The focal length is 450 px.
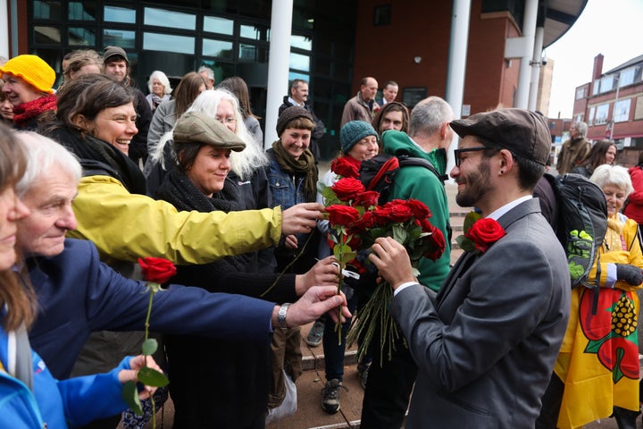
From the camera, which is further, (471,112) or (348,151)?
(471,112)

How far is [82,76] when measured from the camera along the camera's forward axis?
232cm

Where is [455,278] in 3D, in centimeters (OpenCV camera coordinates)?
(57, 27, 192)

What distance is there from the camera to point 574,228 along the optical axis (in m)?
2.88

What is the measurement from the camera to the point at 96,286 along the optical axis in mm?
1480

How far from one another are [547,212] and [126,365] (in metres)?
2.61

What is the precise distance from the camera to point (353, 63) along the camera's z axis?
56.9 ft

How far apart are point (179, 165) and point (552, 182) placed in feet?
7.76

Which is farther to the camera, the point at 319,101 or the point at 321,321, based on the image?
the point at 319,101

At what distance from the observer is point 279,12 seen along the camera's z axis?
353 inches

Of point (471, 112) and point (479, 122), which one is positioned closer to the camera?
point (479, 122)

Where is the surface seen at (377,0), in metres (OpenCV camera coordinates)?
(2.08, -7.99, 16.83)

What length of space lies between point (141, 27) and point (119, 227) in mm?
13084

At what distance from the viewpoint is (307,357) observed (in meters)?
4.09

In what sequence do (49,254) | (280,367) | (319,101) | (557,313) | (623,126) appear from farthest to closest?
(623,126) > (319,101) > (280,367) > (557,313) > (49,254)

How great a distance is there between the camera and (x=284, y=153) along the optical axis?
3928mm

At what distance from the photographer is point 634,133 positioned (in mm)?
55094

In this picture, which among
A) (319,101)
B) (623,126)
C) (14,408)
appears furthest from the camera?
(623,126)

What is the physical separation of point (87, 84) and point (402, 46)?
52.8 feet

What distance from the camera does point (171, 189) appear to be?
214 cm

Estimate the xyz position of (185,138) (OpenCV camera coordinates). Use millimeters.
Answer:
(-657, -364, 2174)

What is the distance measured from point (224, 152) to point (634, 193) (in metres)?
5.39

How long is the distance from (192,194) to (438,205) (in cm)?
139
